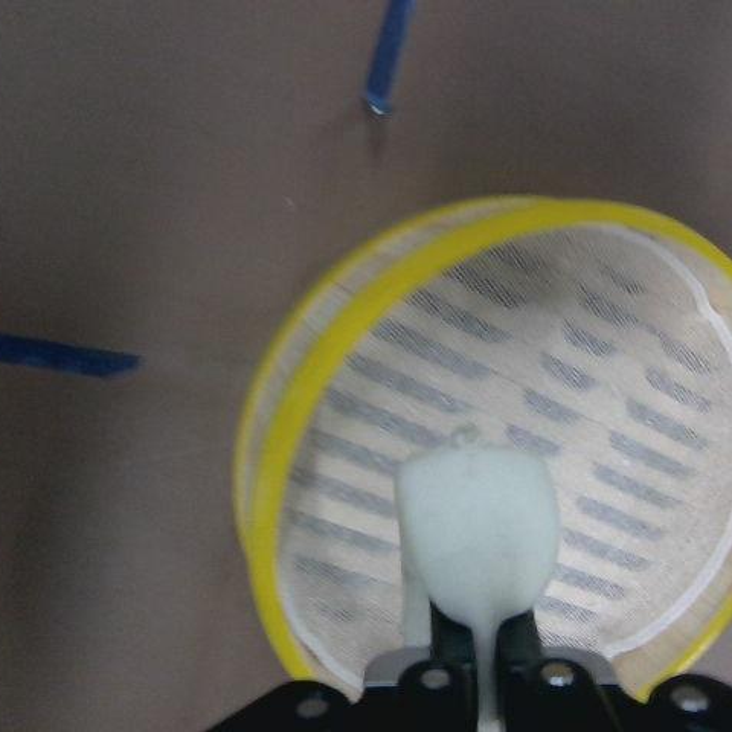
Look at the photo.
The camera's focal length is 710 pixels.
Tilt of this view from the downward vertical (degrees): 21
